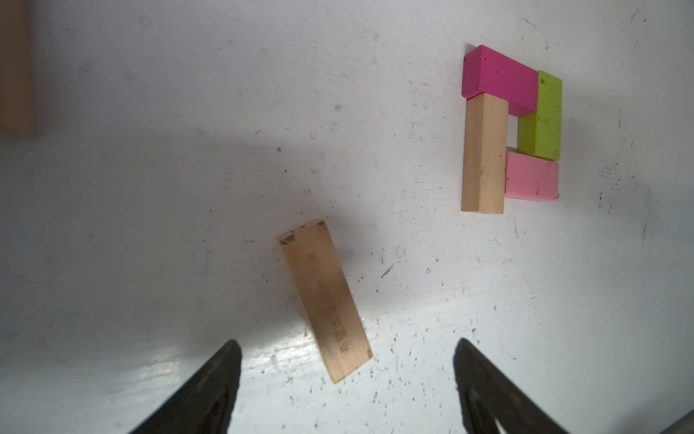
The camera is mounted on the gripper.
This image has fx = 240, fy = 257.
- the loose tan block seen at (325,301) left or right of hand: left
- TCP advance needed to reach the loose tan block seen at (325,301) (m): 0.026
